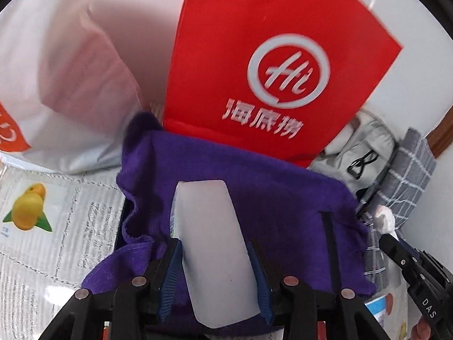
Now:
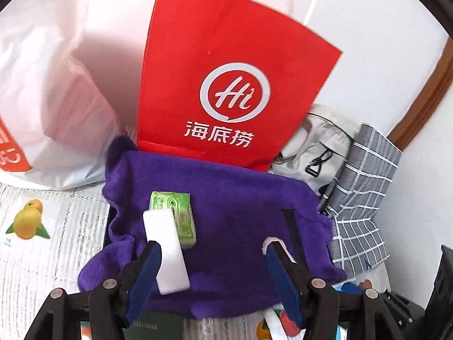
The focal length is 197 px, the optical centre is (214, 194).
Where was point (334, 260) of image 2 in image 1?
[366, 272]
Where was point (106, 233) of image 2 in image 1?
[119, 230]
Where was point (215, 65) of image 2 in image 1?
[270, 35]
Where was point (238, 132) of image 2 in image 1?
[286, 119]
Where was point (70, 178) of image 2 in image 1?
[79, 160]
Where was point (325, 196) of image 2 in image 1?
[362, 201]
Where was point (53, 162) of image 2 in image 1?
[56, 141]
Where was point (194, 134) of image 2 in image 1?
[234, 116]
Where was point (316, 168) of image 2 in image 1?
[358, 170]
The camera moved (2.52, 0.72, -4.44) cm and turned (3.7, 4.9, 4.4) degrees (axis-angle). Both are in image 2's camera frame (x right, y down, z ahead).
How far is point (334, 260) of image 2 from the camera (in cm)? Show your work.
Same point in image 1: (366, 272)
Lens distortion: too large to triangulate
Depth: about 29.6 cm
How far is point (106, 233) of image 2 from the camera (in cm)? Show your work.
Same point in image 1: (119, 230)
Lens distortion: too large to triangulate
Depth: about 19.5 cm
